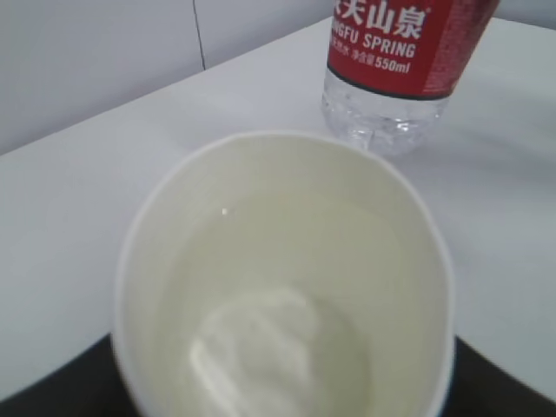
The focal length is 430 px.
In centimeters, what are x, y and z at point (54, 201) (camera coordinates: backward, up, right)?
(-30.5, -0.5, -15.8)

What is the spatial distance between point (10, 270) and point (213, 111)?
8.72 inches

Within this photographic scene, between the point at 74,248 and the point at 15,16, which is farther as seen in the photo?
the point at 15,16

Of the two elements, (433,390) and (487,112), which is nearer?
(433,390)

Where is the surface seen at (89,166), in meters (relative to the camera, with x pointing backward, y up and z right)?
(-0.339, 0.022, -0.148)

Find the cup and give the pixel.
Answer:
(287, 277)

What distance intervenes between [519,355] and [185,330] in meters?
0.174

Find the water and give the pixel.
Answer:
[287, 313]

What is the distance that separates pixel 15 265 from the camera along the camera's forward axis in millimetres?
258

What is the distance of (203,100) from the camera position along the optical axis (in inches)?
16.90

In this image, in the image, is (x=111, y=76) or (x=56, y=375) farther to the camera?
(x=111, y=76)

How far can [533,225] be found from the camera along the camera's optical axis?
28.4 centimetres

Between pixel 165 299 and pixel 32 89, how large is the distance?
351 mm

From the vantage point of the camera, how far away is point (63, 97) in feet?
1.312

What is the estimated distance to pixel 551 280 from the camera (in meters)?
0.248

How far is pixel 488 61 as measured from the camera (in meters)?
0.511

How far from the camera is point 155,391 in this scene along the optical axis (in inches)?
3.83

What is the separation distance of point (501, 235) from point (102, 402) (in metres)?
0.270

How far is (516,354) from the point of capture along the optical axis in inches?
8.30
